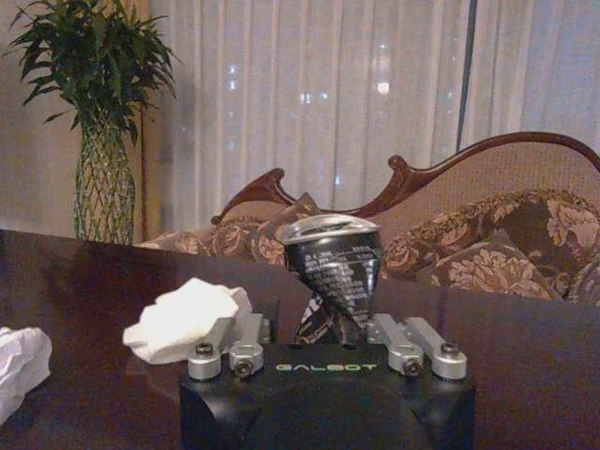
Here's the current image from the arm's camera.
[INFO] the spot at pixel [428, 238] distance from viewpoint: 1.37 m
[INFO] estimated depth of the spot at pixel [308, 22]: 2.24 m
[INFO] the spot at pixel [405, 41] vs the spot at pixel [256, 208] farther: The spot at pixel [405, 41]
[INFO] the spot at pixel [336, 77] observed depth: 2.24 m
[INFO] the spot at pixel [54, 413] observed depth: 0.19 m
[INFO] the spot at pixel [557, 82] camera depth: 1.92 m
